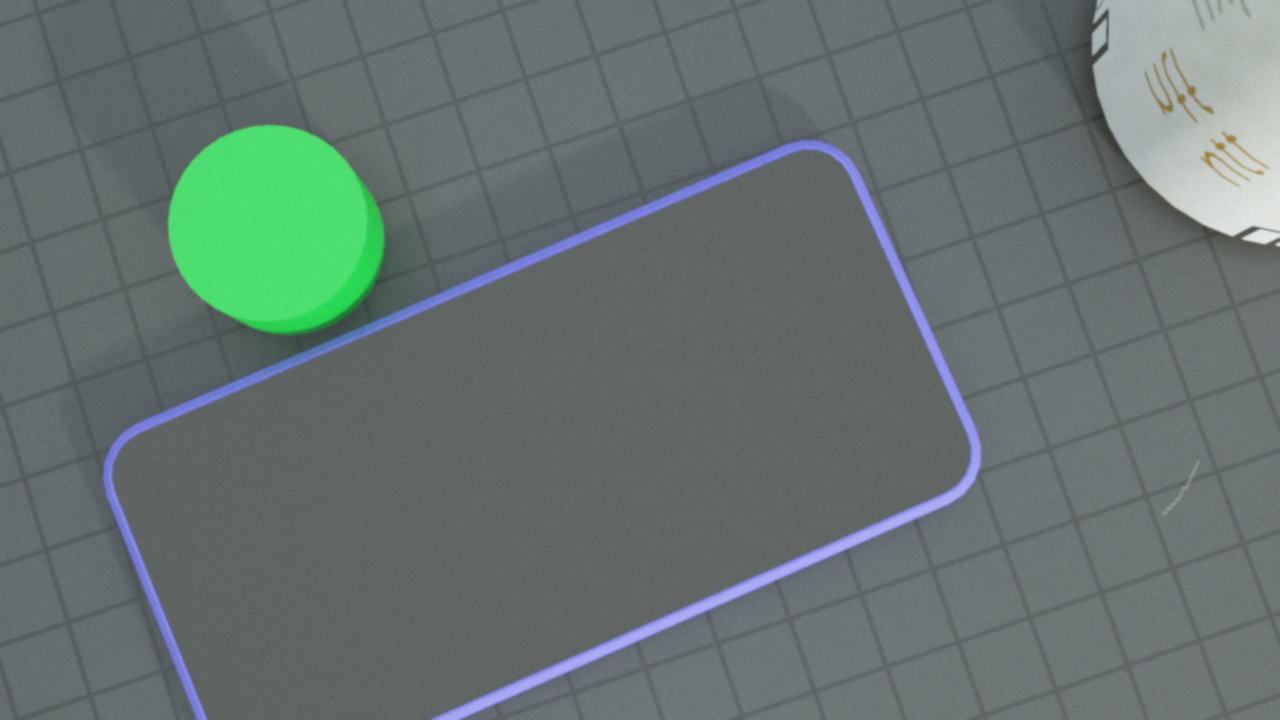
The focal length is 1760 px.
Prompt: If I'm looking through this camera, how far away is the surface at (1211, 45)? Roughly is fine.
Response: approx. 11in

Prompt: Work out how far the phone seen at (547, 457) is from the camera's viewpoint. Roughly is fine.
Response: approx. 13in

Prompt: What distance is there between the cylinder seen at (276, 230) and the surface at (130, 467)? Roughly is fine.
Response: approx. 2in

